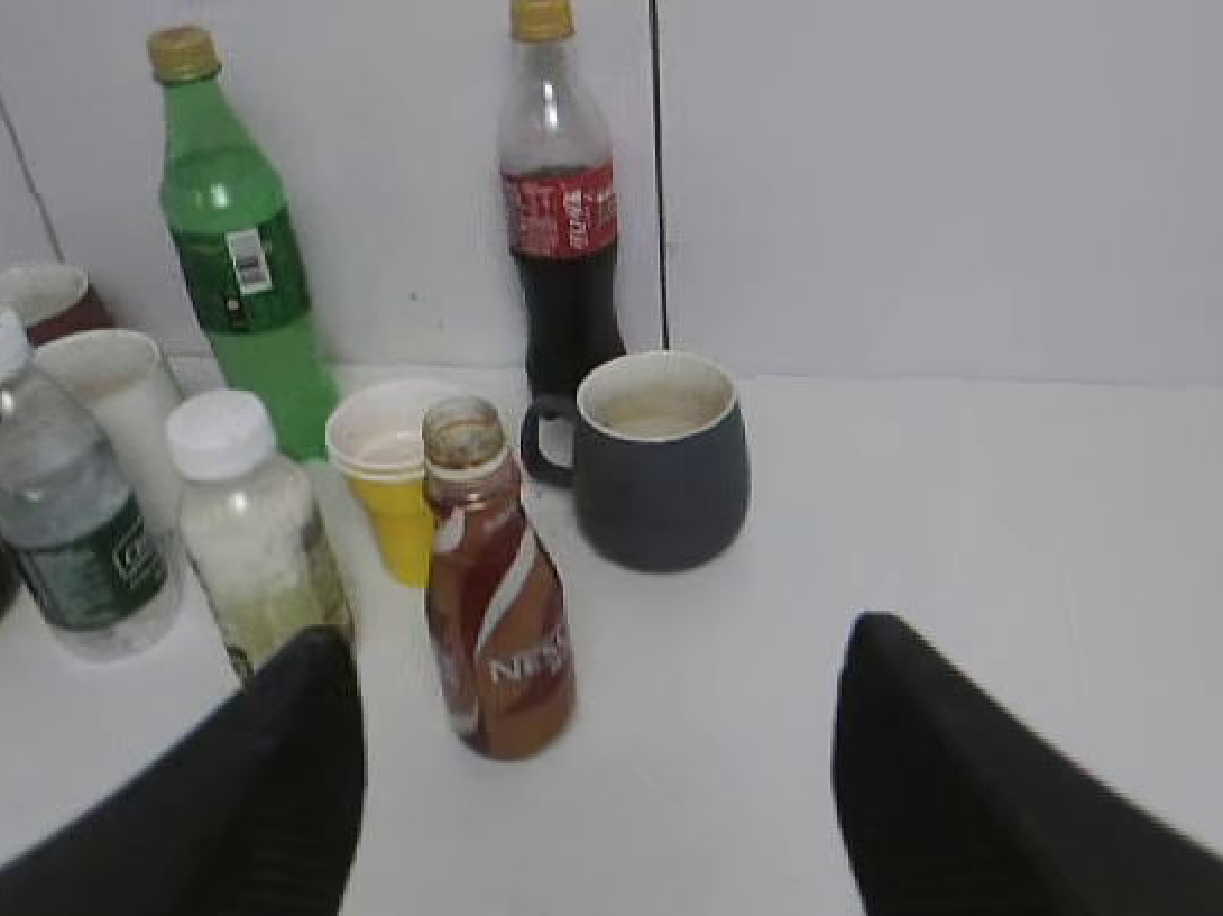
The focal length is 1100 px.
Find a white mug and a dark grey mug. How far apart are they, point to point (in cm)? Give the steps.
White mug: pixel (111, 371), depth ≈ 59.0 cm
Dark grey mug: pixel (660, 477), depth ≈ 50.5 cm
Offset in the image plane ≈ 29.5 cm
Depth offset = 59.0 − 50.5 = 8.5 cm
Distance = √(offset in the image plane² + depth offset²) = √(29.5² + 8.5²) = 30.7 cm
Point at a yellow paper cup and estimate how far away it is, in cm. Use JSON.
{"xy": [375, 427], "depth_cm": 53.7}
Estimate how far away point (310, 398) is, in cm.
62.0
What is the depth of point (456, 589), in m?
0.412
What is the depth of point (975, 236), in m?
0.606
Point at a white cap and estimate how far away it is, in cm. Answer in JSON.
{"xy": [221, 432], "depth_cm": 42.6}
